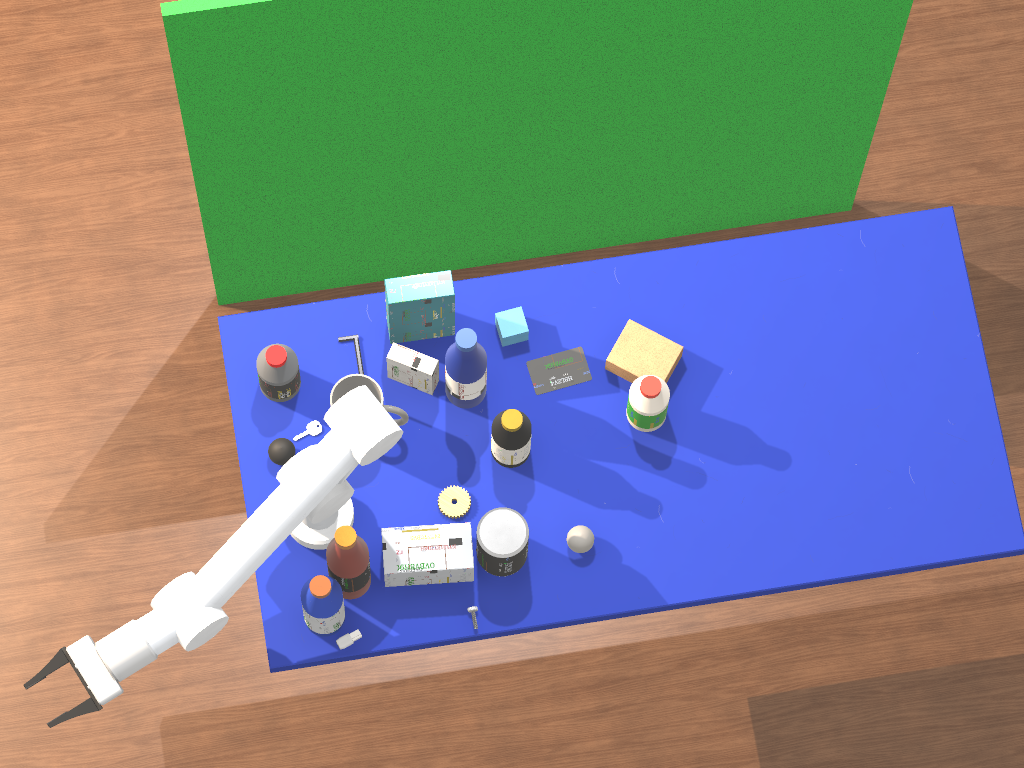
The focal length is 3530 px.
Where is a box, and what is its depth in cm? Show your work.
Position in the image: (643, 354)
Edge pixels: (616, 343), (671, 372)
Apparent size = sqrt((671 - 616)^2 + (372 - 343)^2) = 62 px
True size ≈ 9.2 cm
Distance from the camera = focal length * true size / apparent size = 3530 * 9.2 / 62 = 523.8 cm
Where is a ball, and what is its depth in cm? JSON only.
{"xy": [580, 539], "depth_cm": 506.0}
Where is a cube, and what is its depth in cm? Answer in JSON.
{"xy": [511, 326], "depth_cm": 515.7}
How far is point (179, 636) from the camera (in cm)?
490.8
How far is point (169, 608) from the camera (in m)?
4.906
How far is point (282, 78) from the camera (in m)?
5.269
